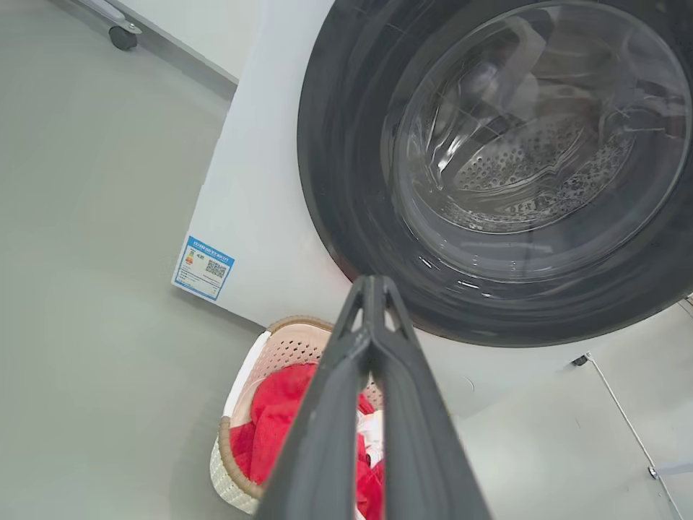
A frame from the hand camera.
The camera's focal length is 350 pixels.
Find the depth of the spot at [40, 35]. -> Relative to the camera, the spot at [40, 35] sits at a depth of 81.8cm.
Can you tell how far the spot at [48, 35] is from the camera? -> The z-distance from the camera to the spot at [48, 35] is 83.4cm.
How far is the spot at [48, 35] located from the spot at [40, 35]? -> The estimated distance from the spot at [40, 35] to the spot at [48, 35] is 2.0cm.
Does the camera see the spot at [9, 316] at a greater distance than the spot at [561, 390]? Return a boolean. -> False
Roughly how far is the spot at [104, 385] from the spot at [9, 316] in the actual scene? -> Straight-line distance, the spot at [104, 385] to the spot at [9, 316]: 14.4cm.
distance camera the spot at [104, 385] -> The camera sees the spot at [104, 385] at a depth of 44.4cm.
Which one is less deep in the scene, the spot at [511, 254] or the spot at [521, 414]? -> Measured from the camera, the closer of the spot at [511, 254] and the spot at [521, 414] is the spot at [511, 254].
